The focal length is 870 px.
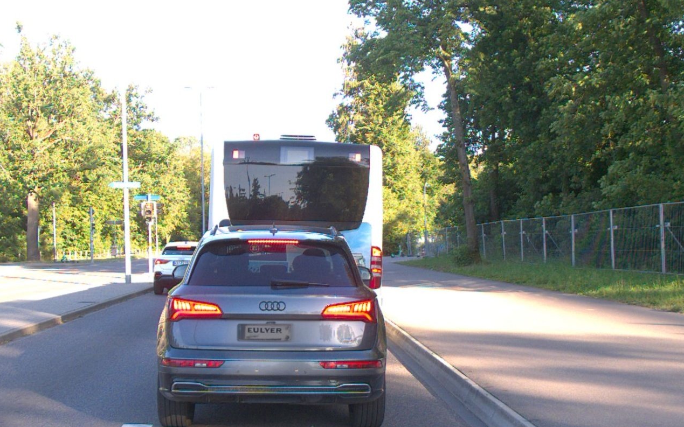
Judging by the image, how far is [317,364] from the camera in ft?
21.2

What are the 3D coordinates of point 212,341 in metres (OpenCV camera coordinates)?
(-0.96, 0.90, 6.41)

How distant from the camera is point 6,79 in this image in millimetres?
65659

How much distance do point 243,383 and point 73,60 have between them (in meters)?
61.5

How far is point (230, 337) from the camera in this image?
6479 mm

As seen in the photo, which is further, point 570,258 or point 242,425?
point 570,258

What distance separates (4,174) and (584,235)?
4738cm

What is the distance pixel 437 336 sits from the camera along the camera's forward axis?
12.6 m

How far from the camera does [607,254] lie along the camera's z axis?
30.0 m

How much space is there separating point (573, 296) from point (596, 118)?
16751 millimetres

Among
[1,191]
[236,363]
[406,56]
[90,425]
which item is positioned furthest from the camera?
[1,191]

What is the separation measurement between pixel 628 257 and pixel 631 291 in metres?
10.1

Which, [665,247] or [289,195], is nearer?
[289,195]

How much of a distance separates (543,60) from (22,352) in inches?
1143

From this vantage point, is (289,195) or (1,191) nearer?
(289,195)

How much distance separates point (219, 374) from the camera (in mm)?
6385

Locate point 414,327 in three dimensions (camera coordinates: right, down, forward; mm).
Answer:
(1159, 1737, 13911)

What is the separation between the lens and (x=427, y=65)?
40.8 metres

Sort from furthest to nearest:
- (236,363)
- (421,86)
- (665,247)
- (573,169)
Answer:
(421,86) → (573,169) → (665,247) → (236,363)

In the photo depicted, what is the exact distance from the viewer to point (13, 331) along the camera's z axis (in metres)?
13.6

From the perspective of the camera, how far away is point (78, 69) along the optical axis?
6362cm

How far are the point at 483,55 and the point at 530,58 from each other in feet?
8.78

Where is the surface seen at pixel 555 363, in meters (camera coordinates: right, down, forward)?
(2.37, 1.59, 9.73)
